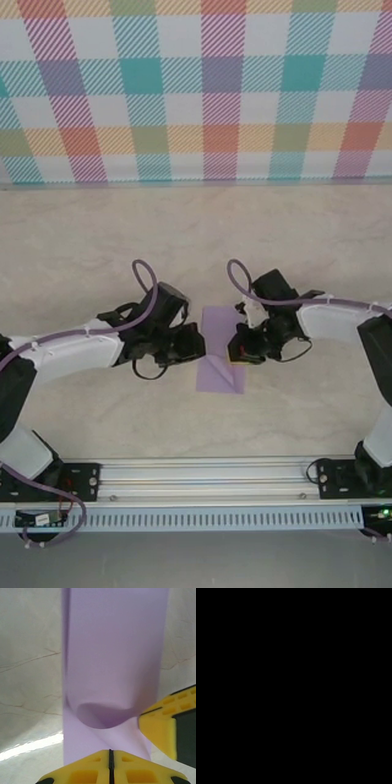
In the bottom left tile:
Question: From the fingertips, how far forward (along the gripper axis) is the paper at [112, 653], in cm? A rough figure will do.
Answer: 7

